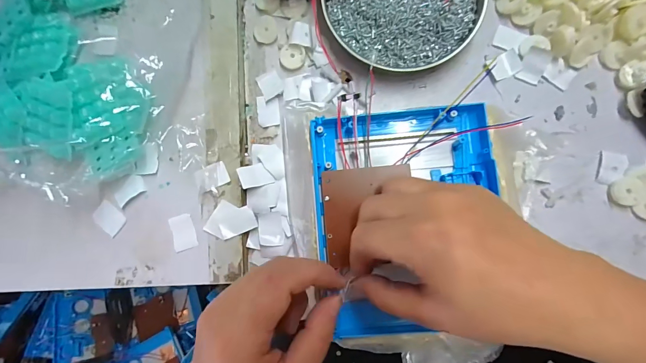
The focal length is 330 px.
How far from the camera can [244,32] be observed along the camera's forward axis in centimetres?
30.7

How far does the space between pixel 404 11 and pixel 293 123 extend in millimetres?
142

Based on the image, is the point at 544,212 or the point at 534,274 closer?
the point at 534,274

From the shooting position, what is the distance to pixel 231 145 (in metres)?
0.285

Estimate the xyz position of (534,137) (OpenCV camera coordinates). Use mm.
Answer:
(173, -36, 268)

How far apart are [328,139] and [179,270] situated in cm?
16.7

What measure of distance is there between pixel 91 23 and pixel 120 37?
0.036 metres

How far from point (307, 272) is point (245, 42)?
0.228m

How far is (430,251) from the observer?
0.522 feet

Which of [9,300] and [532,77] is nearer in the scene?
[532,77]

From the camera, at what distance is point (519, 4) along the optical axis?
0.281m

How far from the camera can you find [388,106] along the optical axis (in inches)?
11.62

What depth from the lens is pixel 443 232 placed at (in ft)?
0.520

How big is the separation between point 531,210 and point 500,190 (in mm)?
59

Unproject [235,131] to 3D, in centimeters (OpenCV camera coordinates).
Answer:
(-7.6, -4.4, 28.5)

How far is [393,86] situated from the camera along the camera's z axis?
29.5cm

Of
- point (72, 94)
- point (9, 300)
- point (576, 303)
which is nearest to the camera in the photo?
point (576, 303)

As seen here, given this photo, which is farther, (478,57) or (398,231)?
(478,57)

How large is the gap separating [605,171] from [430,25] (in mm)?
191

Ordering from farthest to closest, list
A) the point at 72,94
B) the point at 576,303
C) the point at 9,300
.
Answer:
the point at 9,300, the point at 72,94, the point at 576,303

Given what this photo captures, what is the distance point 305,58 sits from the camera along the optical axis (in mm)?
298

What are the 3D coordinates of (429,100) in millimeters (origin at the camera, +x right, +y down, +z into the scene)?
(95, -73, 294)

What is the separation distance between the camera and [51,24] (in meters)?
0.291
